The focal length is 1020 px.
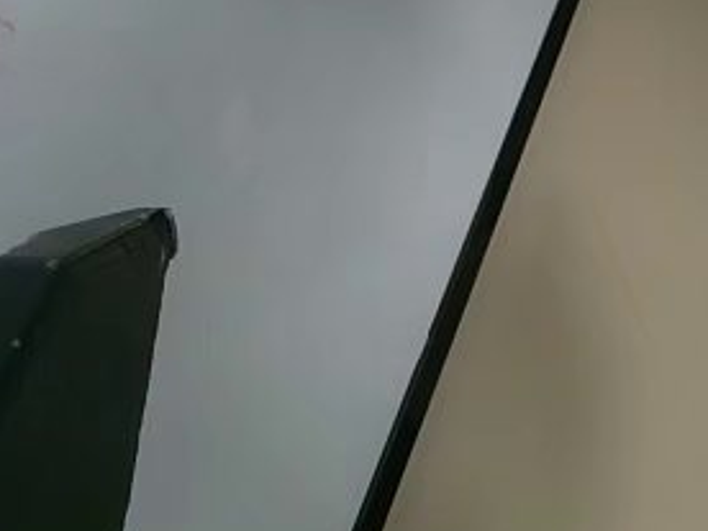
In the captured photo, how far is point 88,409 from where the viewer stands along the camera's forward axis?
0.082 metres

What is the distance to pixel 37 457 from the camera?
0.241ft

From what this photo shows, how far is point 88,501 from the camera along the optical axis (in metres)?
0.084

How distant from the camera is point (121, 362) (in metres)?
0.092

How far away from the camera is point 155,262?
0.340 ft
